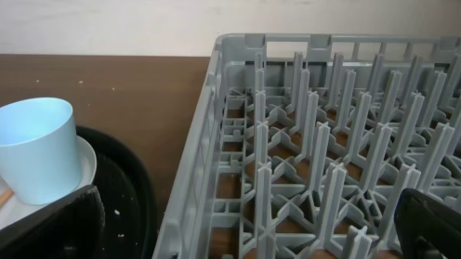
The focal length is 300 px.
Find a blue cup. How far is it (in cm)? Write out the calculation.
Pixel: (33, 129)
Endpoints: (19, 102), (36, 204)
Apparent size = sqrt((36 - 19)^2 + (204 - 102)^2) = 103 px
Real size ≈ 10.2 cm
Depth = focal length * real size / apparent size = 300 * 10.2 / 103 = 29.7 cm
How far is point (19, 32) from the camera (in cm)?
62.7
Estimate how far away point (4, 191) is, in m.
0.305
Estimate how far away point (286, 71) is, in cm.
47.0
